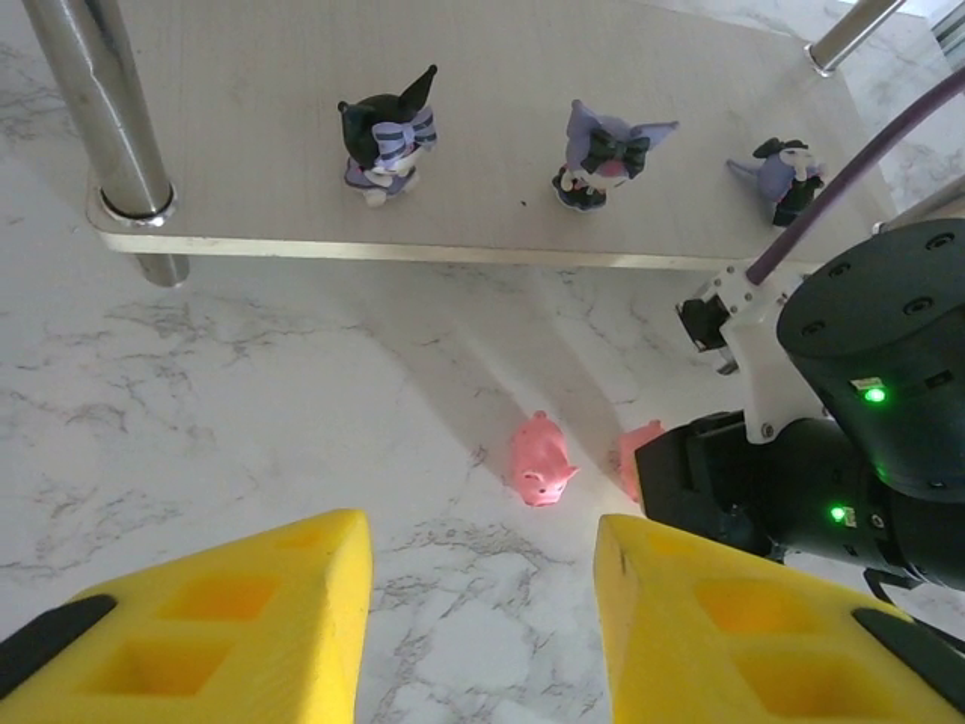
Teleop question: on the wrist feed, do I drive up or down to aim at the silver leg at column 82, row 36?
Up.
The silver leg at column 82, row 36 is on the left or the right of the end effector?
Left.
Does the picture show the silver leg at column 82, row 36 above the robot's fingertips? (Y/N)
Y.
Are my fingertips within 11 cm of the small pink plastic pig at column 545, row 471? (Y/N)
N.
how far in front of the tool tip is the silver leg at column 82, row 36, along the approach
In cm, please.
12.1 cm.
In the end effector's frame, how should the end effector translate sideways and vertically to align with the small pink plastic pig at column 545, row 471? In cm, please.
3.0 cm to the right, 13.3 cm down.
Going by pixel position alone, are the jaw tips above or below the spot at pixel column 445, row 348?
Below.
